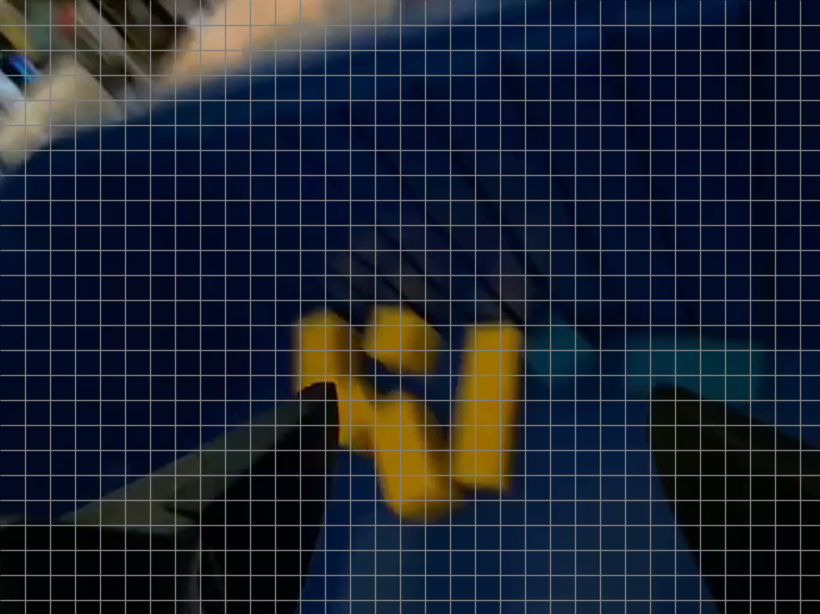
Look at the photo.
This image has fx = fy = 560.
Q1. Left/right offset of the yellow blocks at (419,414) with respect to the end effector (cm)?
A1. 2.2 centimetres left

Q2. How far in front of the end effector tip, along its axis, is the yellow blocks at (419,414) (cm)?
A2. 18.4 centimetres

